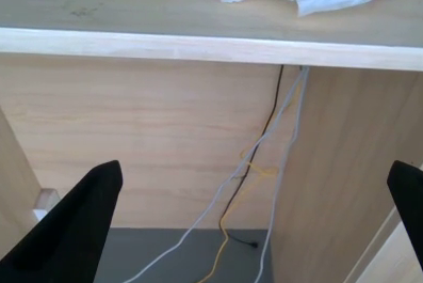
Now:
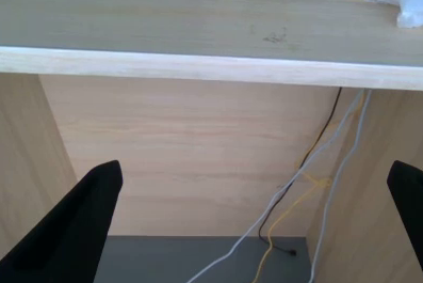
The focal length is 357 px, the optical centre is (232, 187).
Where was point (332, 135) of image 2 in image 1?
[278, 125]
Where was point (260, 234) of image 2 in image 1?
[220, 226]
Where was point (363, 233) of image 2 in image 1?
[303, 222]
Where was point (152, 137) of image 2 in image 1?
[101, 128]
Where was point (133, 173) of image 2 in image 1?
[87, 165]
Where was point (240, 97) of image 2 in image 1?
[182, 88]
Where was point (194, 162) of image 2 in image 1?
[146, 153]
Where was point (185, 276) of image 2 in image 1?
[145, 267]
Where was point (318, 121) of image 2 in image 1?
[263, 111]
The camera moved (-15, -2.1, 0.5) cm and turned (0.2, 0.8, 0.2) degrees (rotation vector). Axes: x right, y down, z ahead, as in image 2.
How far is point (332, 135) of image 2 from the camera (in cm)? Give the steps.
Match in image 1: (278, 125)
Lens distortion: small
Without the rotation = (278, 125) rotated by (-0.2, -0.8, -0.2) degrees = (273, 126)
Disparity in x = 273 - 332 = -59 px
Pixels from centre = 273 - 232 = 41 px
Depth = (focal length × move right - pixels from centre × move ahead) / disparity = (357 × (-15) - 41 × 0.5) / (-59) = (-5355 - 20.5) / (-59) = -5375.5 / (-59) = 91.1 cm
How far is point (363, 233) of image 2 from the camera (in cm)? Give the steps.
Match in image 1: (303, 222)
Lens distortion: small
Without the rotation = (303, 222) rotated by (-0.2, -0.8, -0.2) degrees = (298, 223)
Disparity in x = 298 - 363 = -65 px
Pixels from centre = 298 - 232 = 66 px
Depth = (focal length × move right - pixels from centre × move ahead) / disparity = (357 × (-15) - 66 × 0.5) / (-65) = (-5355 - 33) / (-65) = -5388 / (-65) = 82.9 cm
